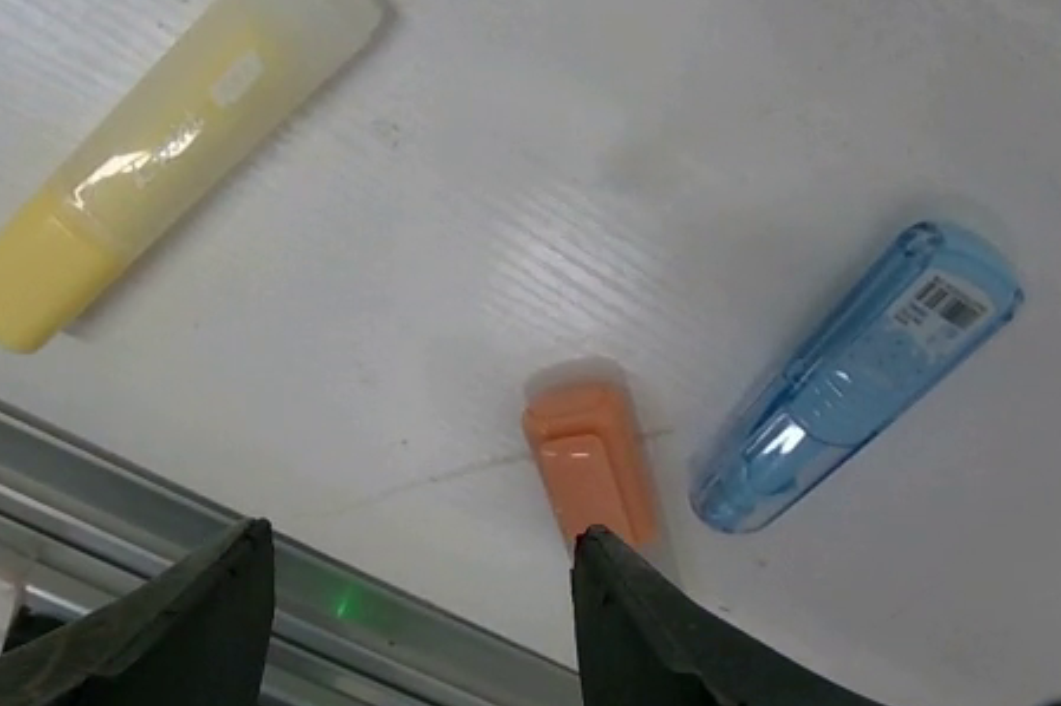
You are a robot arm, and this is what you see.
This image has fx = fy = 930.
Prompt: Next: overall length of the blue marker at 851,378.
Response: 8.5 centimeters

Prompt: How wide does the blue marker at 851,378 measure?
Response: 2.5 centimeters

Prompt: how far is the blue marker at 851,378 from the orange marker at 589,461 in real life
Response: 5.8 centimeters

